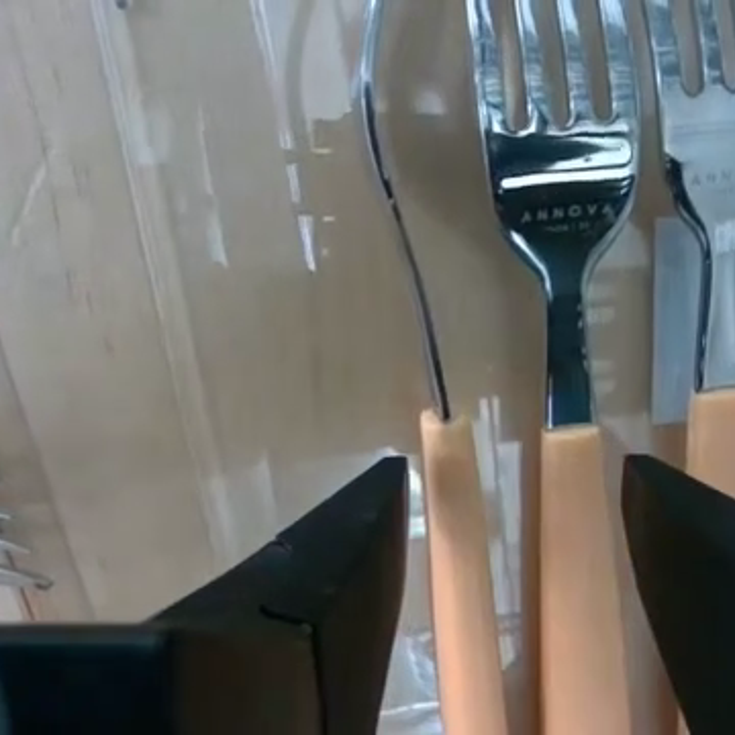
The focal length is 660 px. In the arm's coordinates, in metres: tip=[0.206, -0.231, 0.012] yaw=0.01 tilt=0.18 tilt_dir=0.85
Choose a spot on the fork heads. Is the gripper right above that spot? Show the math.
Fork heads: pixel (558, 123)
Going straight down, the gripper lands at: (501, 448)
Error right in the picture ~ 0.006 m
Error up in the picture ~ 0.058 m
Picture right, in the arm's axes = (cos(yaw), sin(yaw)) = (cos(0.01), sin(0.01)) = (1.000, 0.010)
Picture up, in the arm's axes = (-sin(yaw), cos(yaw)) = (-0.010, 1.000)
Move = error right * picture right + error up * picture up = 0.006 * (1.000, 0.010) + 0.058 * (-0.010, 1.000) = (0.005, 0.058) m
New position = tip + move = (0.206, -0.231) + (0.005, 0.058) = (0.211, -0.173) m
Distance to move = sqrt(0.005**2 + 0.058**2) = 0.058 m
Lined up (within 0.02 m)? 0.058 >= 0.02, so no
